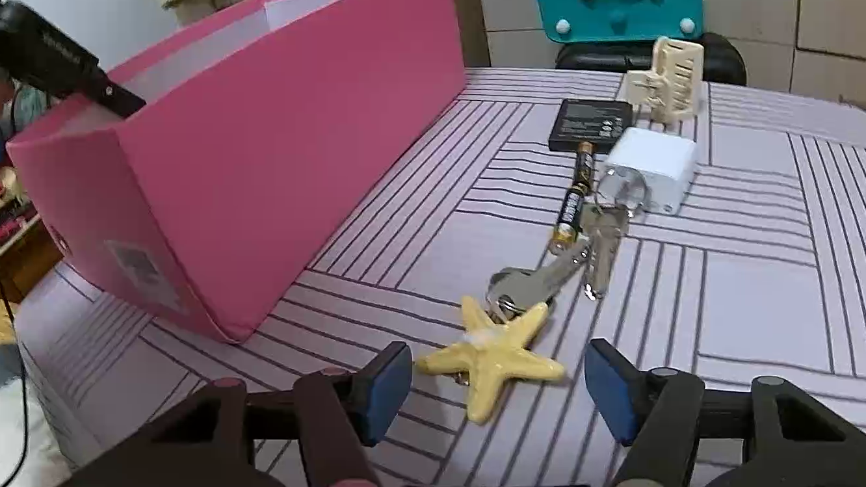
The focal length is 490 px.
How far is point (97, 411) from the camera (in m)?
0.165
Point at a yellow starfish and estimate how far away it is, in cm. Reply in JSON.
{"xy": [493, 354], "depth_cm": 16.4}
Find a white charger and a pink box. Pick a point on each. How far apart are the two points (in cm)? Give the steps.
White charger: pixel (666, 160), depth ~ 21.9 cm
Pink box: pixel (193, 207), depth ~ 16.2 cm
Offset across the image ~ 20.1 cm
Depth offset = 21.9 - 16.2 = 5.7 cm
Distance = sqrt(offset across the image**2 + depth offset**2) = sqrt(20.1**2 + 5.7**2) = 20.9 cm
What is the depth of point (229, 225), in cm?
18.1
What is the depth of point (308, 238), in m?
0.232
